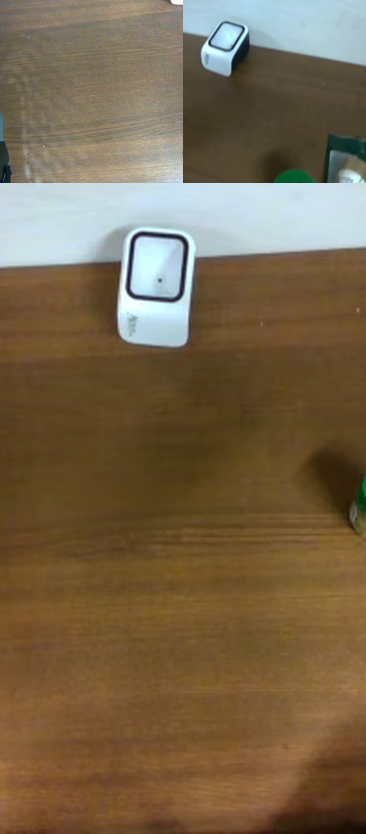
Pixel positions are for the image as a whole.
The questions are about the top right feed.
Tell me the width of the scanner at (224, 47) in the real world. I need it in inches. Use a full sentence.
Measured across, the scanner at (224, 47) comes to 4.1 inches.
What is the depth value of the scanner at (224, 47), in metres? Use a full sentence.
The distance between the lens and the scanner at (224, 47) is 0.591 metres.
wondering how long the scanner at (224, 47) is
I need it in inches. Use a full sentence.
At its longest, the scanner at (224, 47) measures roughly 5.9 inches.
